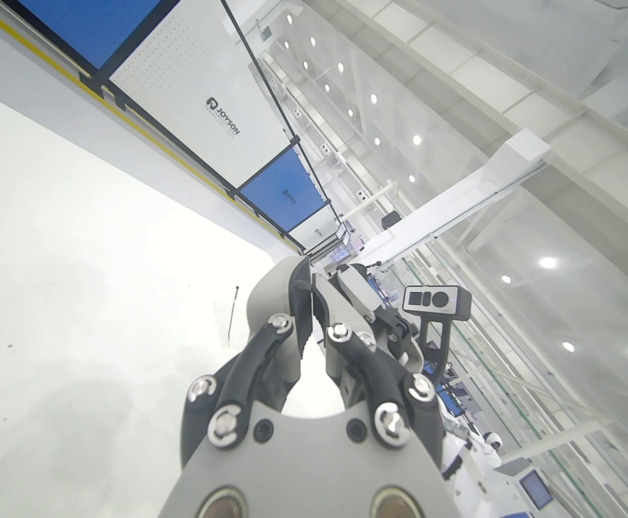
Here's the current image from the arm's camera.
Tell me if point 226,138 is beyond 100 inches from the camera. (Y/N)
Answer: N
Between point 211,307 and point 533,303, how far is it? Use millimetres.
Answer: About 5358 millimetres
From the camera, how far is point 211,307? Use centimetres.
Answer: About 36.9 centimetres
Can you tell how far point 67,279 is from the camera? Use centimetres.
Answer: About 21.3 centimetres
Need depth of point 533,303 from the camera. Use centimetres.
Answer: About 381.8 centimetres
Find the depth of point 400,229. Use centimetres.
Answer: About 371.8 centimetres
